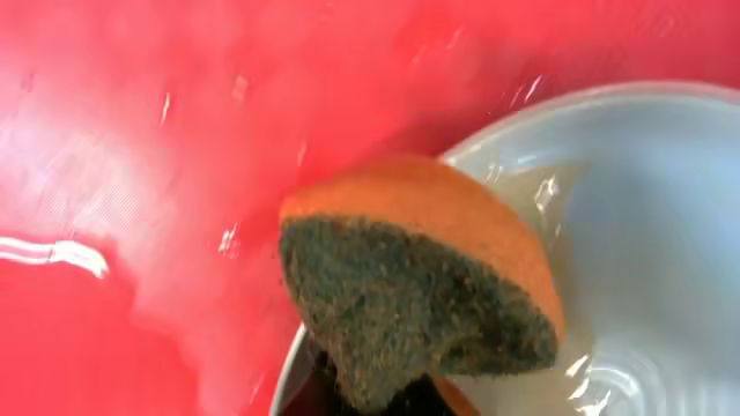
### I need to know if point (717,267) is closer than 2 in to the camera.
No

### How far is point (365,68) from where the picture was taken? Round it. Tell me briefly.
Point (365,68) is at a depth of 4 in.

### How far is point (365,68) from point (593,60)? Round it. Tell me briefly.
Point (593,60) lies at a distance from point (365,68) of about 3 in.

